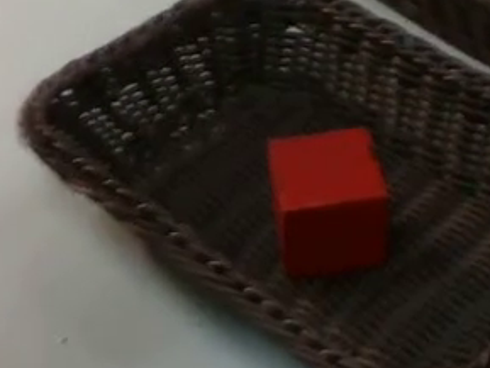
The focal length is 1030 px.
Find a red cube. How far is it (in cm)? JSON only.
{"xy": [331, 200], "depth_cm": 47.6}
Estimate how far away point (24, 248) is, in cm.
54.8
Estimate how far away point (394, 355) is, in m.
0.479
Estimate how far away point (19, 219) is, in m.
0.563
